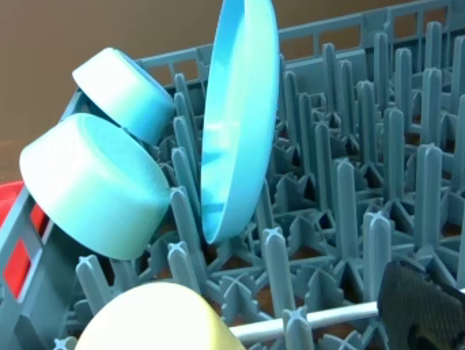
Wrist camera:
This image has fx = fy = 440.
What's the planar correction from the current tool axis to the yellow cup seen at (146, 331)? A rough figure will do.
The gripper should go 1 centimetre to the left and 7 centimetres down.
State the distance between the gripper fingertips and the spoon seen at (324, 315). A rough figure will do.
It's 18 centimetres.
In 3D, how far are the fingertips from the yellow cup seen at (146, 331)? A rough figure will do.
8 centimetres, roughly.
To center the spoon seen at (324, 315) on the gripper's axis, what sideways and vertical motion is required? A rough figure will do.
To center the spoon seen at (324, 315) on the tool axis, the gripper moves 8 centimetres right and 13 centimetres down.
